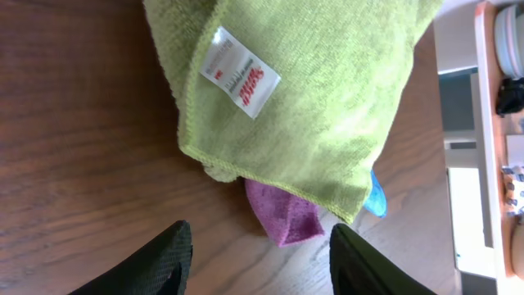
Distance from the jaw tips to the green cloth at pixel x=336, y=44 along the approach axis?
(A) 6.2 cm
(B) 13.0 cm
(C) 1.4 cm
(D) 3.0 cm
A
In the wrist cam, what up/down offset separates the end effector's pointing axis from the green cloth?
(A) 6.3 cm up
(B) 6.3 cm down
A
Left of the end effector or right of it, where's the green cloth?
(A) right
(B) left
A
